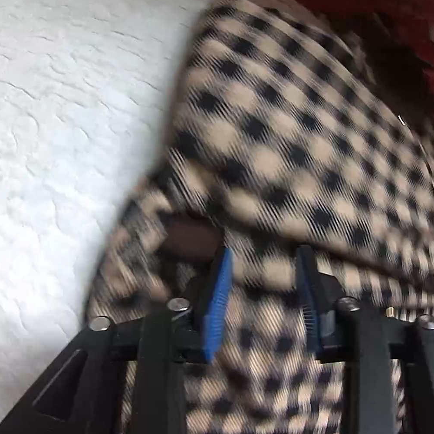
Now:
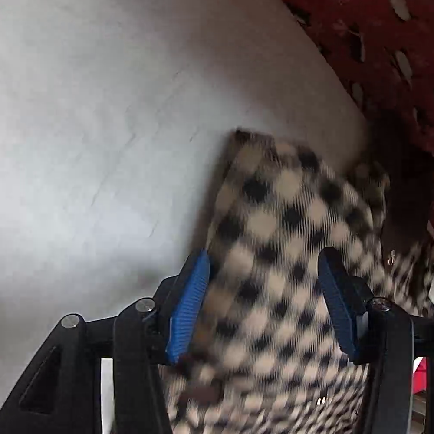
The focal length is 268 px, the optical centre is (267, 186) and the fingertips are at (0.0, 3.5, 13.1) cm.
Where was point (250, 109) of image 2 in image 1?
[212, 0]
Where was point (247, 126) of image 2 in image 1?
[212, 7]
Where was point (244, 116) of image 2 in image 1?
[208, 5]
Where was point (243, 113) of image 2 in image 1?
[206, 4]
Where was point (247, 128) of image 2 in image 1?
[212, 8]
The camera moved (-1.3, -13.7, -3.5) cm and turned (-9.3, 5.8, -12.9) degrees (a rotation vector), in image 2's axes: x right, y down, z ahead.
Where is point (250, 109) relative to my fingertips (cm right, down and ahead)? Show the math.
Match in image 1: (212, 0)
Lens distortion: too large to triangulate
Depth by eye ~ 16.9 cm
Right of the camera ~ -1.2 cm
Down from the camera ~ -5.0 cm
From the fingertips = (right, down, depth) - fingertips = (-1.2, -5.0, 16.9) - (0.0, 3.5, 13.1) = (-1.2, -8.5, 3.8) cm
Is that point where the fingertips would close? no
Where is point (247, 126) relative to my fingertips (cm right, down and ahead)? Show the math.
Match in image 1: (212, 7)
Lens distortion: too large to triangulate
Depth by eye ~ 16.8 cm
Right of the camera = (x - centre x) * depth / focal length = (247 - 267) * 16.8 / 268 = -1.3 cm
Down from the camera = (y - centre y) * depth / focal length = (126 - 186) * 16.8 / 268 = -3.8 cm
From the fingertips = (right, down, depth) - fingertips = (-1.3, -3.8, 16.8) - (0.0, 3.5, 13.1) = (-1.3, -7.3, 3.7) cm
Is that point where the fingertips would close? no
